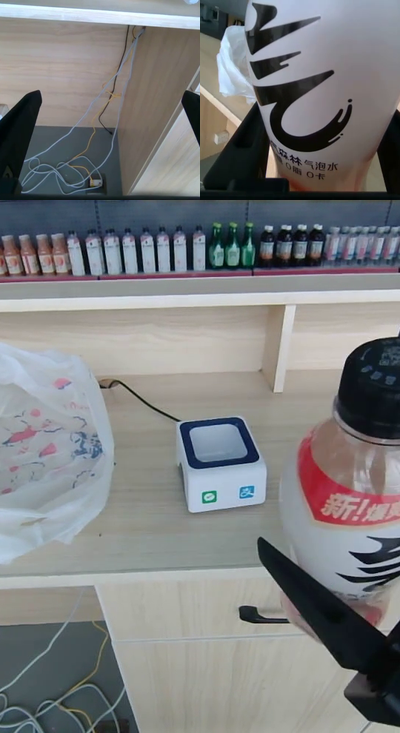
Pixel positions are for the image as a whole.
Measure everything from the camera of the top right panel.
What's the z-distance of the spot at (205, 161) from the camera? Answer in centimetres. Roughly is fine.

149 centimetres

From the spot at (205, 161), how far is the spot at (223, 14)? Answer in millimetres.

1155 millimetres

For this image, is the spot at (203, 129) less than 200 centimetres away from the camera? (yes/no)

Yes

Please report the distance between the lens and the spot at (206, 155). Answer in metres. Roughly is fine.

1.47 metres

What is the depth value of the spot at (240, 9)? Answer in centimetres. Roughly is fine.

86 centimetres

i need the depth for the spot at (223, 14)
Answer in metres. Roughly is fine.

0.93 metres

